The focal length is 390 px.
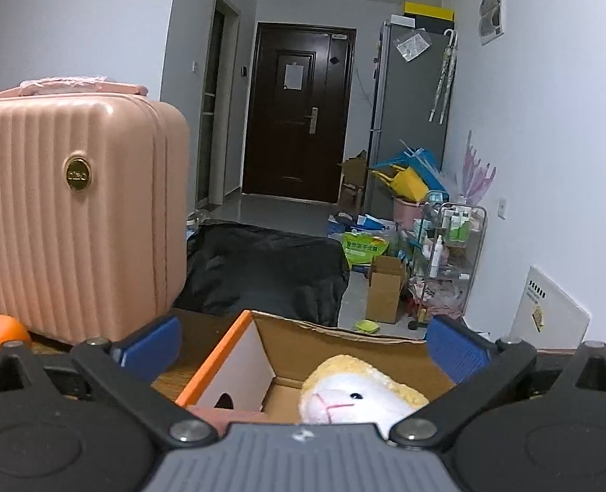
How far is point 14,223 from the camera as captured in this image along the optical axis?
0.911 feet

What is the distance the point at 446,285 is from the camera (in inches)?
75.41

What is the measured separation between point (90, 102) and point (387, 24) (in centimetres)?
279.5

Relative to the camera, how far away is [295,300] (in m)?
1.12

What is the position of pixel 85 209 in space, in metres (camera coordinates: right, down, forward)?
(-0.170, -0.026, 0.268)

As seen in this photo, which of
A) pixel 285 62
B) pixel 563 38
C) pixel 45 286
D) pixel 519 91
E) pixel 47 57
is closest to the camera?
pixel 45 286

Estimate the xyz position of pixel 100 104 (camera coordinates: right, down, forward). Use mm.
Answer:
(-152, -104, 248)

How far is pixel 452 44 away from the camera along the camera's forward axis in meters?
2.42

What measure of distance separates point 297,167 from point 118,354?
4.65m

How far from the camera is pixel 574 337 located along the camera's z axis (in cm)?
89.9

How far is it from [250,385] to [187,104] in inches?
116.34

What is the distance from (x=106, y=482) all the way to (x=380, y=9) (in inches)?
191.05

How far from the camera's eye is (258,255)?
1139 millimetres

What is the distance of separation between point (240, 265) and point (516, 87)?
1.42 meters

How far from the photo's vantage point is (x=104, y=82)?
321 millimetres

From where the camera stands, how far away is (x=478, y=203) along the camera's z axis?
1905 millimetres

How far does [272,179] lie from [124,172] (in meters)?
4.53

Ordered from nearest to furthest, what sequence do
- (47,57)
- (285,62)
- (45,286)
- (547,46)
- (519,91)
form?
(45,286) → (547,46) → (519,91) → (47,57) → (285,62)

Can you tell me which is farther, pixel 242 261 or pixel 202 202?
pixel 202 202

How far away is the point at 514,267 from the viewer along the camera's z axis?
4.630 ft

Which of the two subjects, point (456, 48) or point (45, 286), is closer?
point (45, 286)

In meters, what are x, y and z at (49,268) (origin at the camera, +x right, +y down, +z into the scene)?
(-0.222, 0.023, 0.287)

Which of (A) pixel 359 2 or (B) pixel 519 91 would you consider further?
(A) pixel 359 2
